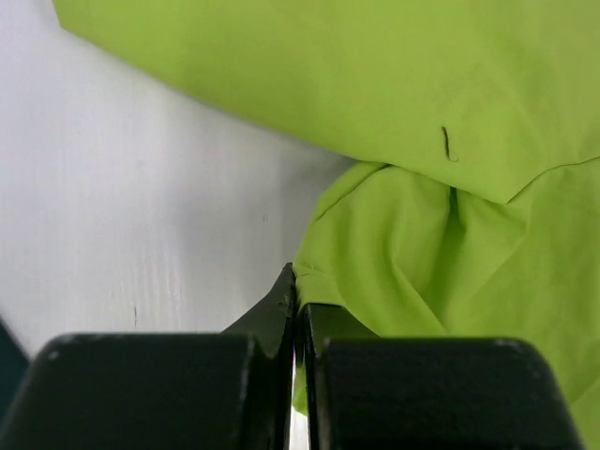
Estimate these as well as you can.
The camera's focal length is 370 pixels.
For the log: distance between point (461,322) and point (571,284)? Give it in cm. Answer: roughly 7.8 centimeters
For the log: distance between point (572,112) and point (477,73)? Give it in cm. Answer: roughly 6.4 centimeters
For the log: distance between point (331,259) and point (281,293)? Give it in cm. Answer: roughly 7.0 centimeters
How much distance separates the camera from point (331,259)? Give it in cm. Answer: roughly 17.8 centimeters
Give the depth of point (477,73) relative to the camera. Give it in cm. Answer: roughly 19.9 centimeters
Point (281,293) — depth? Give it in cm. Answer: roughly 11.1 centimeters
distance camera point (572,112)
Give it in cm. Answer: roughly 21.1 centimeters
Point (379,41) is how far from the camera? Give it in cm. Answer: roughly 19.2 centimeters
